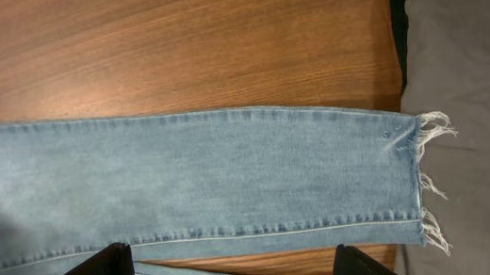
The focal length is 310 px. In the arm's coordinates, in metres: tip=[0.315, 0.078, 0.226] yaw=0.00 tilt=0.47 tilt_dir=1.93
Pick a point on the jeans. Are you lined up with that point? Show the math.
Jeans: pixel (259, 179)
Where the gripper would land: (272, 182)
Gap right in the picture ~ -0.014 m
Gap up in the picture ~ 0.003 m
Picture right, in the arm's axes = (cos(yaw), sin(yaw)) = (cos(0.00), sin(0.00)) = (1.000, 0.000)
Picture up, in the arm's axes = (-sin(yaw), cos(yaw)) = (0.000, 1.000)
Move = gap right * picture right + gap up * picture up = -0.014 * (1.000, 0.000) + 0.003 * (0.000, 1.000) = (-0.014, 0.003) m
New position = tip + move = (0.315, 0.078) + (-0.014, 0.003) = (0.301, 0.081) m
Length of the move = sqrt((-0.014)**2 + 0.003**2) = 0.014 m
Lined up (within 0.02 m)? 0.014 < 0.02, so yes
